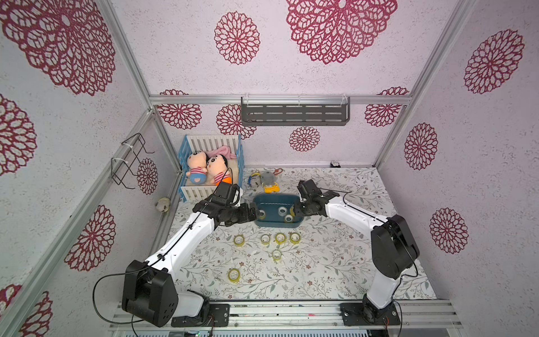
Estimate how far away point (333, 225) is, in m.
0.997
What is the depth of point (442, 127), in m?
0.815
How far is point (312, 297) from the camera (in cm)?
79.9
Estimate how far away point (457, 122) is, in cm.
75.2
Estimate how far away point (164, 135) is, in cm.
107.3
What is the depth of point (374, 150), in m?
1.201
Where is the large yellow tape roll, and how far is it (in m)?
(239, 240), 0.945 m
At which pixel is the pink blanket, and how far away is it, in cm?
(225, 150), 112.6 cm
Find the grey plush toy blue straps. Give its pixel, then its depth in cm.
(254, 180), 111.2 cm
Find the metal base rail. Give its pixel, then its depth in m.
(246, 316), 0.770 m
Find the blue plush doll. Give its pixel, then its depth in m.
(197, 161), 1.074 m
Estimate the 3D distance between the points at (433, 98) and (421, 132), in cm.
14.1
